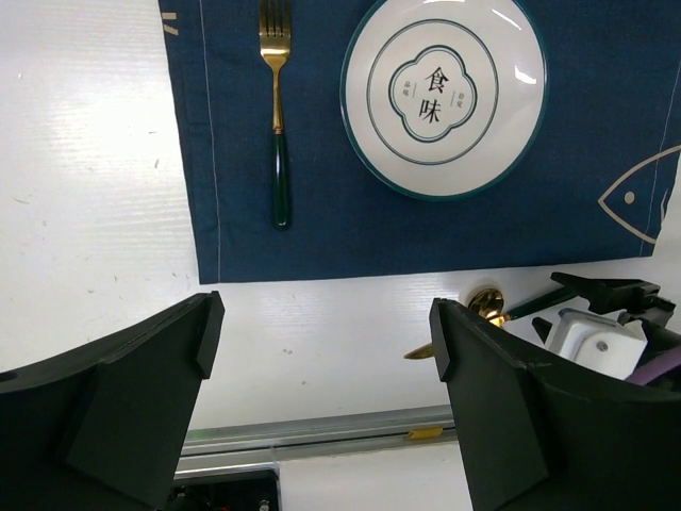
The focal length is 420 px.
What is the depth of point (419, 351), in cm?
43.8
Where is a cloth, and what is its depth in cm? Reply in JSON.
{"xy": [572, 204], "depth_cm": 40.6}
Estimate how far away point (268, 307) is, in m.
0.402
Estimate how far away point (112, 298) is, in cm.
38.1
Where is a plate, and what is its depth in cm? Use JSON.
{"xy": [443, 80], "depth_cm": 35.4}
